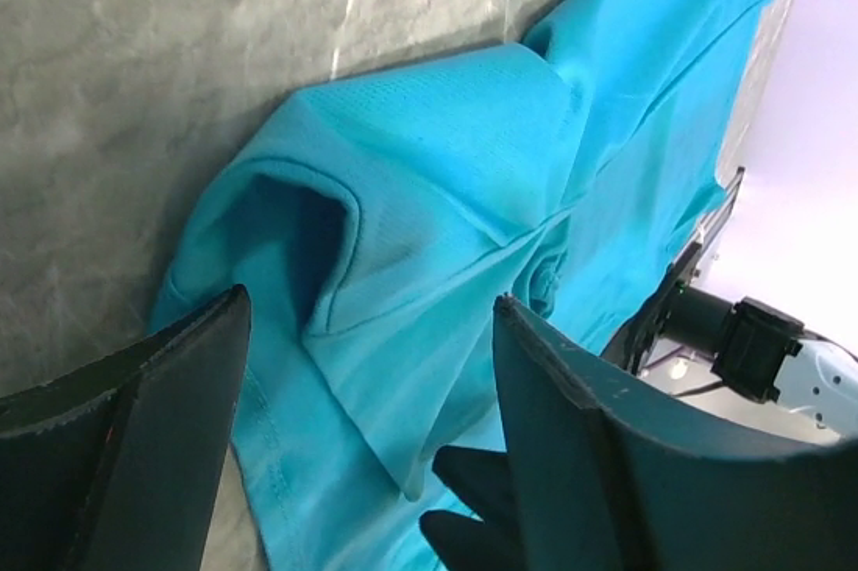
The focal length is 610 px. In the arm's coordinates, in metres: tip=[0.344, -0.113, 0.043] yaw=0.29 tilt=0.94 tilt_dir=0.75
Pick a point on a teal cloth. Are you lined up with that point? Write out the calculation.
Teal cloth: pixel (540, 169)
Spot straight below the gripper: (318, 281)
Offset right in the picture ≈ 0.104 m
Offset up in the picture ≈ -0.001 m
Picture right, in the arm's axes = (cos(yaw), sin(yaw)) = (cos(0.29), sin(0.29)) = (0.958, 0.286)
Picture up, in the arm's axes = (-sin(yaw), cos(yaw)) = (-0.286, 0.958)
Move = offset right * picture right + offset up * picture up = 0.104 * (0.958, 0.286) + (-0.001) * (-0.286, 0.958) = (0.100, 0.029) m
Target = tip + move = (0.344, -0.113) + (0.100, 0.029) = (0.444, -0.084) m
Distance to move = sqrt(0.100^2 + 0.029^2) = 0.104 m
Lined up (within 0.02 m)? 0.104 >= 0.02, so no
